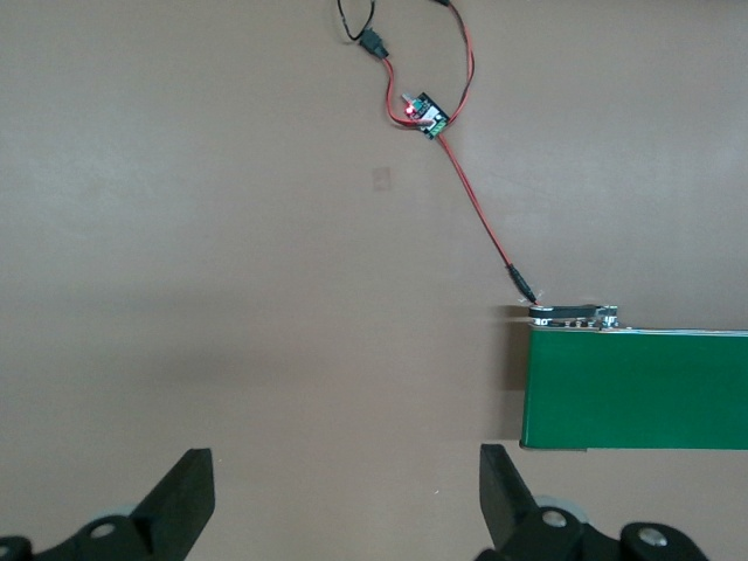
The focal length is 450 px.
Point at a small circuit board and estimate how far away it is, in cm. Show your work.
Pixel: (422, 108)
Opposite edges: (406, 95), (441, 130)
Size in pixels = √((441 - 406)² + (130 - 95)²) = 49 px
Real size ≈ 6.2 cm
Distance = focal length · real size / size in pixels = 450 · 6.2 / 49 = 56.9 cm
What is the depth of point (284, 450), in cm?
61.9
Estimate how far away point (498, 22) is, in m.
0.559
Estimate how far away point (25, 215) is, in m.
0.566
